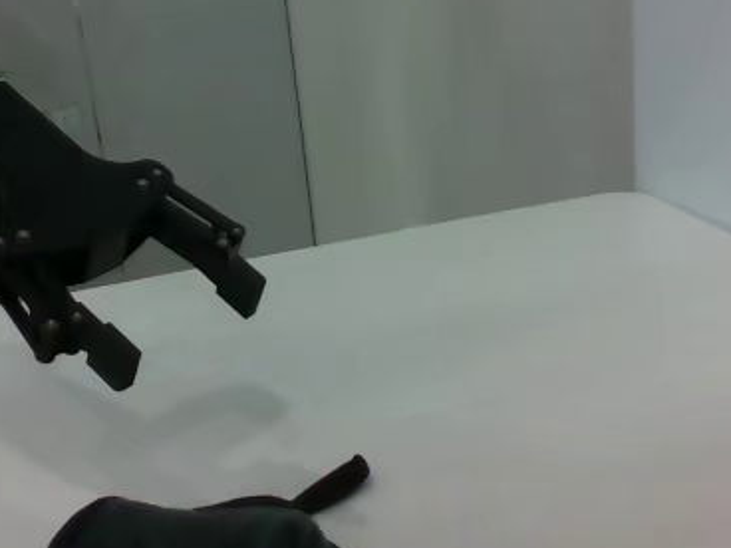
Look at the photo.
- What's the depth of point <289, 50> in this frame in millimetres? Leave out the unit.
= 1792
- Going by depth from the camera, is point <155, 479> the nearer one relative to point <588, 346>? True or false?
= true
- Find the depth of point <561, 82>. Answer in millimetres. Leave out the unit.
= 1183
